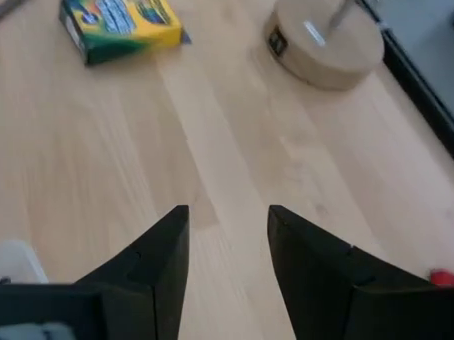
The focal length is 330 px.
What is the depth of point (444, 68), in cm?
201.0
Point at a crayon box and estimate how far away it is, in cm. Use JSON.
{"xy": [120, 20], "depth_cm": 31.2}
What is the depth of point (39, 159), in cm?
25.9
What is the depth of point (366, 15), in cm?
39.8
